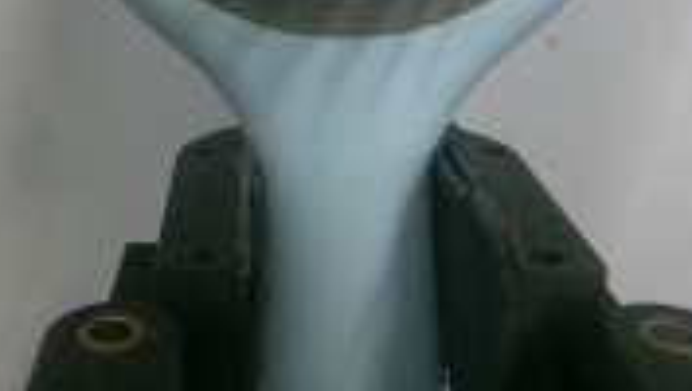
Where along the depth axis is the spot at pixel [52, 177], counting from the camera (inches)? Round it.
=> 7
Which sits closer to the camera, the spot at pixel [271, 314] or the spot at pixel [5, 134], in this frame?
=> spot at pixel [271, 314]
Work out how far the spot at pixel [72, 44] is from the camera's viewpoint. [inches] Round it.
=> 7
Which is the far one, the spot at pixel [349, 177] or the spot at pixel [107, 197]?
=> spot at pixel [107, 197]
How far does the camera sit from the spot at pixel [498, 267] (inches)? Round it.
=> 3
